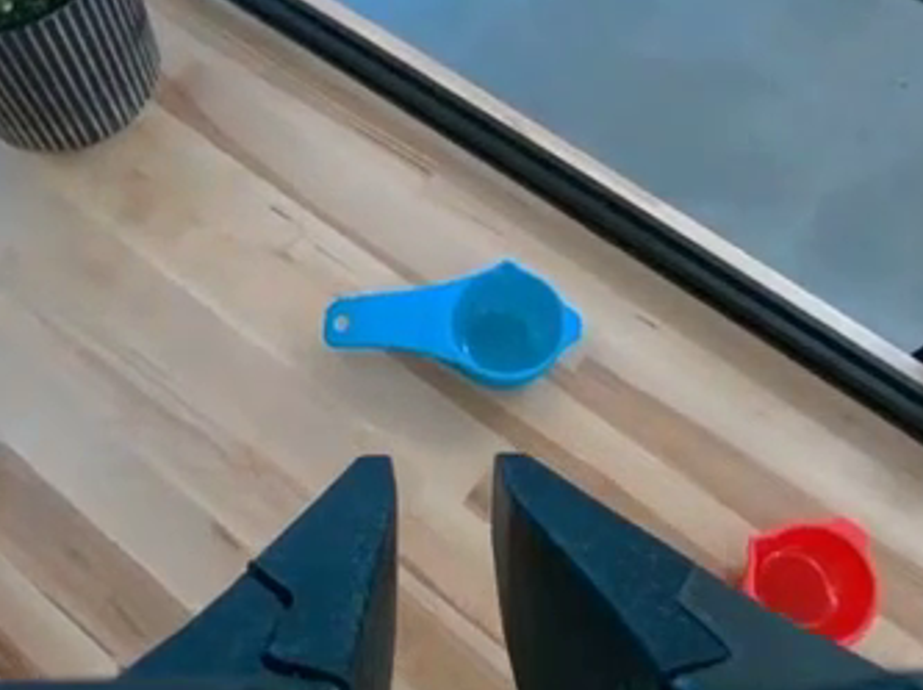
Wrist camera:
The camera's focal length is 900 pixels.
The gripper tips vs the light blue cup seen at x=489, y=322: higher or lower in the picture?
Lower

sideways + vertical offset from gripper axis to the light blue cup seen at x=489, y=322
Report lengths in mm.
Right: 58 mm / down: 114 mm

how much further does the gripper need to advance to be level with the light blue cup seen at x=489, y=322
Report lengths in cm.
38.3 cm

